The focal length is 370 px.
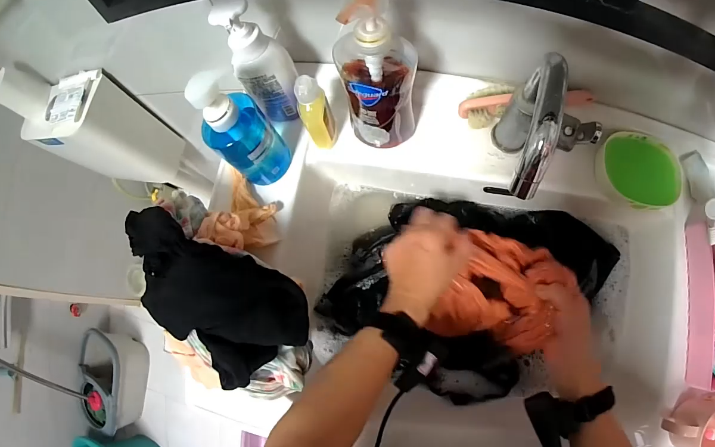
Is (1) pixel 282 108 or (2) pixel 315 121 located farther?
(1) pixel 282 108

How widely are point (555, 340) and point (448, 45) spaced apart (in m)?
0.37

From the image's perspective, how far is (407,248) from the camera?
40.8 centimetres

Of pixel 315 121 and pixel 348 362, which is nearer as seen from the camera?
pixel 348 362

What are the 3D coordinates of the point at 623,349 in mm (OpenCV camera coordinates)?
(393, 196, 422)

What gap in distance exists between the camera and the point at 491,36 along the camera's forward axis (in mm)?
378

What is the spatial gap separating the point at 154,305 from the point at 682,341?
66.4cm

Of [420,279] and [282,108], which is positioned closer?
[420,279]

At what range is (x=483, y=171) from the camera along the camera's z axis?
45.4 cm

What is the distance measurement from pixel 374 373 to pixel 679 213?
477 millimetres

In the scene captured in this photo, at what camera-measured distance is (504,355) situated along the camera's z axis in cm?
46.5

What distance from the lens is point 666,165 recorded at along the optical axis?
0.38 m

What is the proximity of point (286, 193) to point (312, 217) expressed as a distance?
5.2 cm

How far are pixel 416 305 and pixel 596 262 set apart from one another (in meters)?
0.31

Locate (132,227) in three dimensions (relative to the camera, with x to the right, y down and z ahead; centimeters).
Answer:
(-27.1, 0.3, 37.5)

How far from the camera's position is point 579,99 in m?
0.40

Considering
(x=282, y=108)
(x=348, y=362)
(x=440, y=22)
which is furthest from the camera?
(x=282, y=108)

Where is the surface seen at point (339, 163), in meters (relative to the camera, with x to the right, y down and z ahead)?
(-0.025, -0.080, 0.490)

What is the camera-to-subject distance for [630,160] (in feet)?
1.27

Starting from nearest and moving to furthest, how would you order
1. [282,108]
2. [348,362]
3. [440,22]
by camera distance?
[348,362] → [440,22] → [282,108]

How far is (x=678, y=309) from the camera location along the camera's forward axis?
0.35m

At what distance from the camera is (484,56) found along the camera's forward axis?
40.8 cm

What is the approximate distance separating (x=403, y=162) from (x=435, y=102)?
0.298 feet
